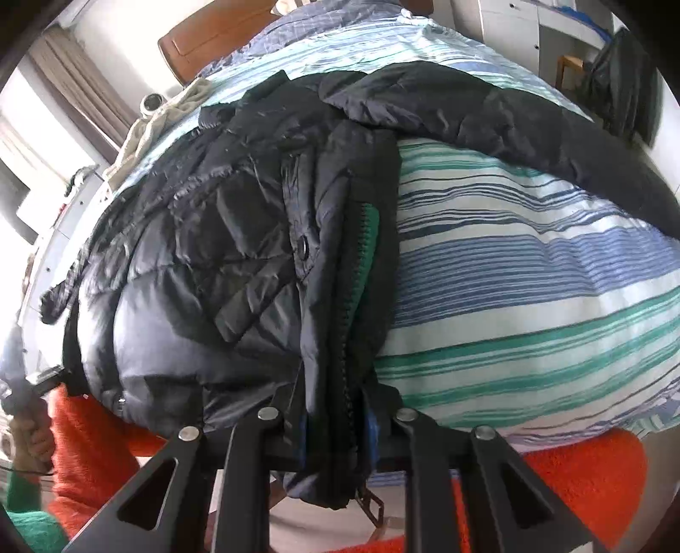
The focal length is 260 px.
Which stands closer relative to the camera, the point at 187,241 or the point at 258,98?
the point at 187,241

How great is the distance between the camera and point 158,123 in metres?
0.619

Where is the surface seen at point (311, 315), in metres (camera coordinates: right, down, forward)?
(-0.008, 0.008, 0.098)

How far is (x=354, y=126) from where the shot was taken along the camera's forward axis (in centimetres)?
22.4

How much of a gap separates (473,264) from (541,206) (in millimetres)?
108

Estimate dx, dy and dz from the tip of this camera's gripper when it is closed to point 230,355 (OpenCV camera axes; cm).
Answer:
(-6.0, -0.2, 0.7)

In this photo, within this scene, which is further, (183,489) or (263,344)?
(263,344)

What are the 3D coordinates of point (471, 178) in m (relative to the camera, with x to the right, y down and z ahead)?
(0.114, -0.095, 0.179)

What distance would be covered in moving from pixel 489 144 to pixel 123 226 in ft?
1.689

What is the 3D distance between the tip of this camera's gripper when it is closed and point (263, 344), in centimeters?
4.1

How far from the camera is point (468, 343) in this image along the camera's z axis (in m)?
0.116

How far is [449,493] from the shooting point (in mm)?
41

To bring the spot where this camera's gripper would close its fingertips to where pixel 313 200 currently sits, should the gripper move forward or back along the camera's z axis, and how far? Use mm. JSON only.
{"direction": "forward", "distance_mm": 31}

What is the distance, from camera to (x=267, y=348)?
0.439 ft

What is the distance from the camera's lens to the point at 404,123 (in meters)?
0.217

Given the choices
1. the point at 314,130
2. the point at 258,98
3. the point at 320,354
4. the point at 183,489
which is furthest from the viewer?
the point at 258,98

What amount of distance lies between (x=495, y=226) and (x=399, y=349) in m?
0.109

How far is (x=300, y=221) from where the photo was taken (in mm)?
159

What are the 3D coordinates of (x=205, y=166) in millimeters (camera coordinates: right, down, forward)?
(-158, -156, 264)

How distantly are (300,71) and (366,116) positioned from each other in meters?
0.510

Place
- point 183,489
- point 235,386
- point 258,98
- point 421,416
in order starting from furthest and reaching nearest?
point 258,98, point 235,386, point 421,416, point 183,489

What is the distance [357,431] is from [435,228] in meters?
0.135

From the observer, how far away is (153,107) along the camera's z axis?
4.003 feet

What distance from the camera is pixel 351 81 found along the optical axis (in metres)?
0.306

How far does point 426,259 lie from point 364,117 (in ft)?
0.629

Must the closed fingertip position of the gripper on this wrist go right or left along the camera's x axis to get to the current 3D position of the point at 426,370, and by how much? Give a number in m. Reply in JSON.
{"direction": "right", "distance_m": 0.044}
